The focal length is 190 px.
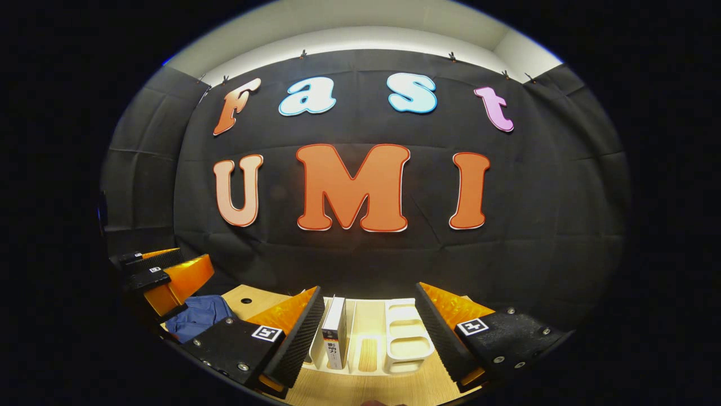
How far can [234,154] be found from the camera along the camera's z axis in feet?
1.897

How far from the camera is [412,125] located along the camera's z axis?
53.9 centimetres

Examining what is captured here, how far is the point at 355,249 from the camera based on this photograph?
1.939ft

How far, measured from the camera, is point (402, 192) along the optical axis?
550 mm

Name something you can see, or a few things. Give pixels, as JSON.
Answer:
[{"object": "blue schoolbag", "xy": [197, 317]}]

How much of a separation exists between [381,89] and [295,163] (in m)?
0.456

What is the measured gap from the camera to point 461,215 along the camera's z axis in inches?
21.44

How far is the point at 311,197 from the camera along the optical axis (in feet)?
1.875

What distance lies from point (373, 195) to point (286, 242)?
36.8 centimetres

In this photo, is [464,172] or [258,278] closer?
[464,172]

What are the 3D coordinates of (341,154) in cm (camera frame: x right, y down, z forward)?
(-6.3, -19.3, 55.5)

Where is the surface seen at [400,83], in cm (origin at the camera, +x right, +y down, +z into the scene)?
(15.8, -56.2, 54.7)

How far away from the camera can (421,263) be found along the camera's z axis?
1.900ft

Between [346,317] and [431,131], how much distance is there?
0.705 metres

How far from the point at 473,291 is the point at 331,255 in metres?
0.620

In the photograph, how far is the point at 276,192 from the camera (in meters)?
0.585
